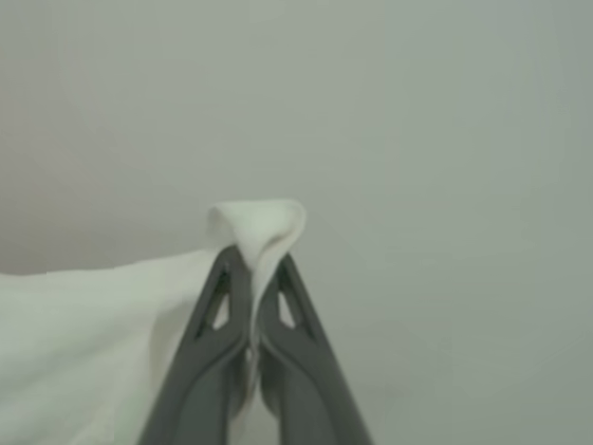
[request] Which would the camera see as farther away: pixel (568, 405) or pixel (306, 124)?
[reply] pixel (568, 405)
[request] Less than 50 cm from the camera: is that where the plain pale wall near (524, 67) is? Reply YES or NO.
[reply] YES
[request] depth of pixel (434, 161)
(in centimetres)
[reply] 27.3 cm
